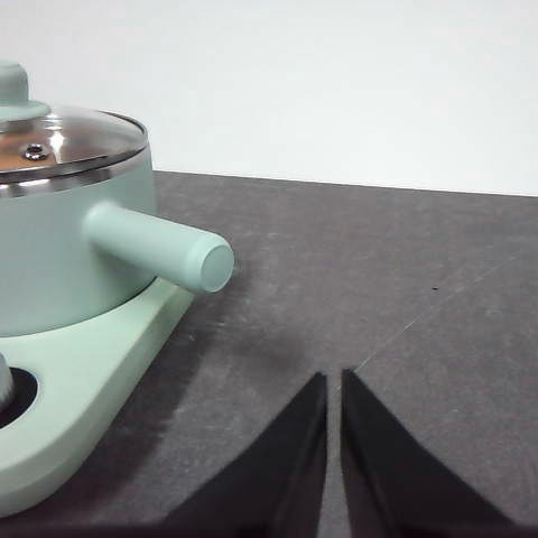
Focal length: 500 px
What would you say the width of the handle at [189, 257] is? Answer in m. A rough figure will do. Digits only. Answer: 0.03
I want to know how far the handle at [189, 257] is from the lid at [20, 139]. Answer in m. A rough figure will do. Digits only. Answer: 0.12
